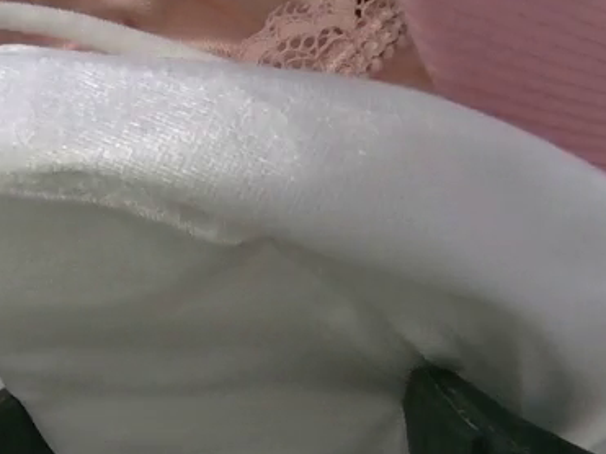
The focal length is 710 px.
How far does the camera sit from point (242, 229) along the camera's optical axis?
0.325 feet

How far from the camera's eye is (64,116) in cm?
9.1

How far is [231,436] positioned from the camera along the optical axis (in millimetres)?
124

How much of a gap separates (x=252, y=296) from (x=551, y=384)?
0.169 ft

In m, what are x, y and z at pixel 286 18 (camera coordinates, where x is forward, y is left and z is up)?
(0.136, 0.003, 0.038)

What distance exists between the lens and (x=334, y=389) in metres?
0.12

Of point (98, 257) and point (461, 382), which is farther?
point (461, 382)

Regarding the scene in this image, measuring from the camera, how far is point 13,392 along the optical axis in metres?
0.11

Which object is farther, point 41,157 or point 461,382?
point 461,382

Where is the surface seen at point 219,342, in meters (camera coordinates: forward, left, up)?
(0.113, 0.014, -0.019)

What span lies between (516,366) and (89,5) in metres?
0.10

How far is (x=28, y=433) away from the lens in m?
0.12

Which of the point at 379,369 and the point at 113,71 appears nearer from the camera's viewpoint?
the point at 113,71

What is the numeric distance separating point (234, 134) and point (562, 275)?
0.05m

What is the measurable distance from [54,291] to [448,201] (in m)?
0.06

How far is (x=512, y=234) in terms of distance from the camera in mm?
104

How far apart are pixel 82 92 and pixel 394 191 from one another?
43 millimetres

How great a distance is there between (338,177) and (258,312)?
0.03m

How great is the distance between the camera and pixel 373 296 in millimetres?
111

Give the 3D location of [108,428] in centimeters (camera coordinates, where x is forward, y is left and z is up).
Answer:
(11.9, 3.4, -3.5)

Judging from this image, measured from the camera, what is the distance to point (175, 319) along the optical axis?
0.355ft
